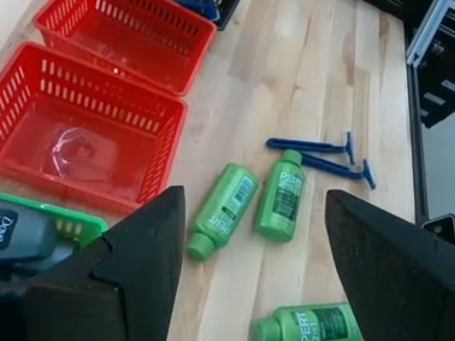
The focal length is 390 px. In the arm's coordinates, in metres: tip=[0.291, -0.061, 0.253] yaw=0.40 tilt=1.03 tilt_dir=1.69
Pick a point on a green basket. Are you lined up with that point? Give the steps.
Green basket: pixel (80, 227)
Going straight down, the gripper lands at: (103, 334)
Offset right in the image ≈ -0.036 m
Offset up in the image ≈ 0.061 m
Image right, in the arm's axes = (cos(yaw), sin(yaw)) = (cos(0.40), sin(0.40)) = (0.921, 0.389)
Image up, in the arm's axes = (-sin(yaw), cos(yaw)) = (-0.389, 0.921)
Move = offset right · image right + offset up · image up = -0.036 · (0.921, 0.389) + 0.061 · (-0.389, 0.921) = (-0.057, 0.042) m
Target = tip + move = (0.291, -0.061) + (-0.057, 0.042) = (0.234, -0.019) m
Length of the move = √((-0.057)² + 0.042²) = 0.071 m
Lined up (within 0.02 m)? 0.071 ≥ 0.02, so no
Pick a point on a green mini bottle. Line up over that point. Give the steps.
Green mini bottle: pixel (278, 210)
Going straight down, the gripper lands at: (103, 334)
Offset right in the image ≈ 0.141 m
Offset up in the image ≈ 0.112 m
Image right, in the arm's axes = (cos(yaw), sin(yaw)) = (cos(0.40), sin(0.40)) = (0.921, 0.389)
Image up, in the arm's axes = (-sin(yaw), cos(yaw)) = (-0.389, 0.921)
Move = offset right · image right + offset up · image up = 0.141 · (0.921, 0.389) + 0.112 · (-0.389, 0.921) = (0.086, 0.158) m
Target = tip + move = (0.291, -0.061) + (0.086, 0.158) = (0.377, 0.097) m
Length of the move = √(0.086² + 0.158²) = 0.180 m
Lined up already (within 0.02 m)? 0.180 ≥ 0.02, so no
